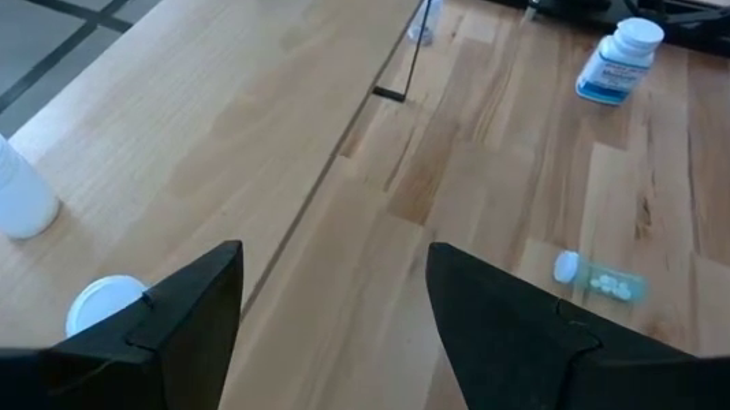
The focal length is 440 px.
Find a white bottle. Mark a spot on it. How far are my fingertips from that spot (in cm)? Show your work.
Where the fingertips would meet: pixel (344, 264), depth ≈ 11.0 cm
White bottle: pixel (621, 60), depth ≈ 44.8 cm
Forward = object depth - fingertip depth = 44.8 - 11.0 = 33.8 cm
Right of the fingertips ≈ 31.5 cm
Down from the fingertips ≈ -14.8 cm
Distance = √(forward² + right² + down²) = √(33.8² + 31.5² + (-14.8)²) = 48.5 cm
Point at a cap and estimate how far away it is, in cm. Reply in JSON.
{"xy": [114, 291], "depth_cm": 16.2}
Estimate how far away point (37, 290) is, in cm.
22.9
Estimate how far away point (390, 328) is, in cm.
36.0
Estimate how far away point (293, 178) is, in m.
0.265
